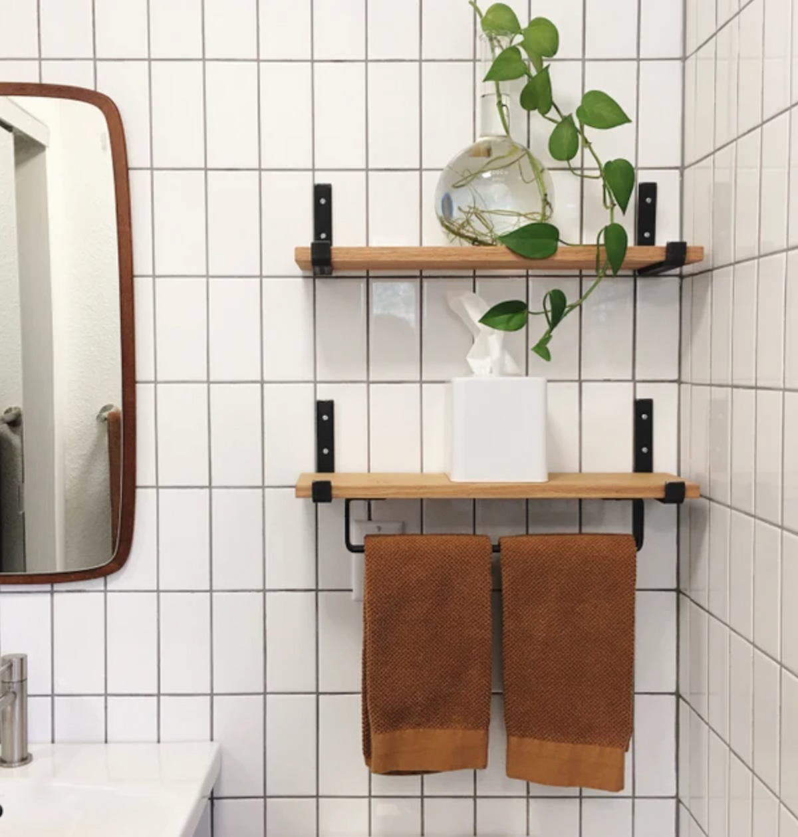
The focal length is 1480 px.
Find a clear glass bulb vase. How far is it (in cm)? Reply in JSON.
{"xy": [493, 172], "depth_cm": 201.3}
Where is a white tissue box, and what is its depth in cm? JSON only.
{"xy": [497, 429], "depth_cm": 202.4}
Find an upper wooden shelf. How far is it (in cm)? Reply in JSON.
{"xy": [480, 258], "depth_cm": 199.6}
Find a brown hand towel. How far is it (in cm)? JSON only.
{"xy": [569, 658], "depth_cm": 204.5}
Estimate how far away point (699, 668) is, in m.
2.07
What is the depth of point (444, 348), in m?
2.15
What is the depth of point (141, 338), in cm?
213.7
